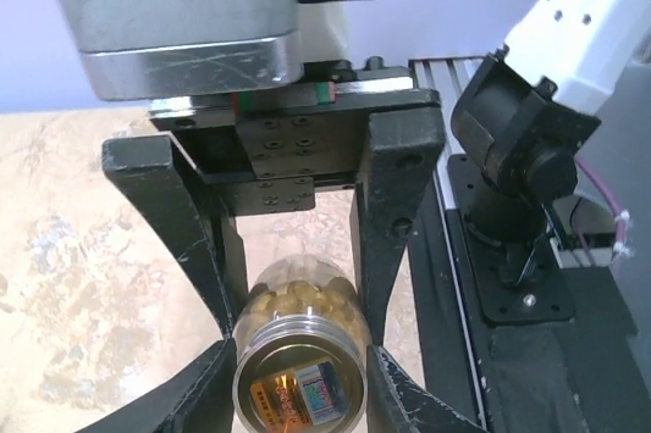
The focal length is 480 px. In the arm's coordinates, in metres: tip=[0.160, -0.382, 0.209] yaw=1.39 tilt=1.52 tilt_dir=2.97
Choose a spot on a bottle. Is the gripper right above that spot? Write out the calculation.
Bottle: at (302, 337)
Going straight down, the gripper lands at: (301, 359)
Offset right in the image ~ 0.002 m
Offset up in the image ~ 0.000 m
Image right, in the arm's axes = (cos(yaw), sin(yaw)) = (cos(1.39), sin(1.39)) = (0.180, 0.984)
Image up, in the arm's axes = (-sin(yaw), cos(yaw)) = (-0.984, 0.180)
Move = offset right * image right + offset up * image up = 0.002 * (0.180, 0.984) + 0.000 * (-0.984, 0.180) = (0.000, 0.002) m
Target = tip + move = (0.160, -0.382) + (0.000, 0.002) = (0.160, -0.380) m
Distance to move = sqrt(0.000**2 + 0.002**2) = 0.002 m
Lined up (within 0.02 m)? 0.002 < 0.02, so yes
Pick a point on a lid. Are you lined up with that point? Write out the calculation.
Lid: at (299, 383)
Going straight down, the gripper lands at: (301, 359)
Offset right in the image ~ 0.000 m
Offset up in the image ~ -0.009 m
Image right, in the arm's axes = (cos(yaw), sin(yaw)) = (cos(1.39), sin(1.39)) = (0.180, 0.984)
Image up, in the arm's axes = (-sin(yaw), cos(yaw)) = (-0.984, 0.180)
Move = offset right * image right + offset up * image up = 0.000 * (0.180, 0.984) + (-0.009) * (-0.984, 0.180) = (0.009, -0.002) m
Target = tip + move = (0.160, -0.382) + (0.009, -0.002) = (0.169, -0.384) m
Distance to move = sqrt(0.009**2 + (-0.002)**2) = 0.009 m
Lined up (within 0.02 m)? 0.009 < 0.02, so yes
